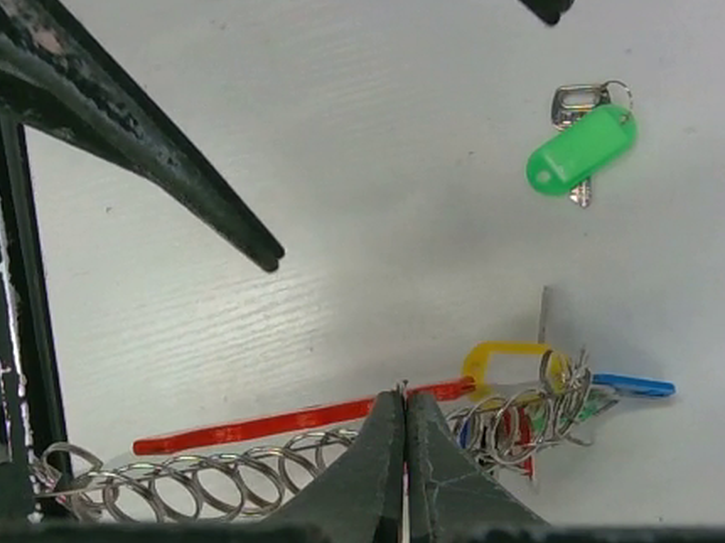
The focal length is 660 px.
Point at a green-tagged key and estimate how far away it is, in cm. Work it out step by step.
Pixel: (606, 132)
Edge pixels: (533, 184), (631, 113)
Apparent size = √((631 - 533)² + (184 - 113)²) = 121 px
Actual size ≈ 4.8 cm
Depth = focal length · actual size / apparent size = 660 · 4.8 / 121 = 26.2 cm
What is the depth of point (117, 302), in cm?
27.8
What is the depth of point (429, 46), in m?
0.285
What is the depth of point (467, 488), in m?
0.090
